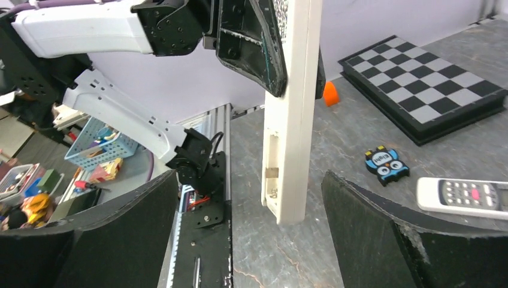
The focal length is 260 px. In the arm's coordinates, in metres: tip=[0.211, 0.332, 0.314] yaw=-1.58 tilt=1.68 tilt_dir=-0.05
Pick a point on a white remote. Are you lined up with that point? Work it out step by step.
White remote: pixel (456, 196)
Going straight down, the gripper lands at: (271, 208)
Gap right in the image ≈ 0.204 m
Gap up in the image ≈ 0.117 m
Image right, in the arm's axes = (cos(yaw), sin(yaw)) = (cos(-1.58), sin(-1.58)) = (-0.009, -1.000)
Image up, in the arm's axes = (-sin(yaw), cos(yaw)) = (1.000, -0.009)
Move = gap right * image right + gap up * image up = 0.204 * (-0.009, -1.000) + 0.117 * (1.000, -0.009) = (0.115, -0.205) m
New position = tip + move = (0.211, 0.332) + (0.115, -0.205) = (0.326, 0.127) m
Distance to move = sqrt(0.115^2 + (-0.205)^2) = 0.235 m
Lined up (within 0.02 m)? 0.235 >= 0.02, so no
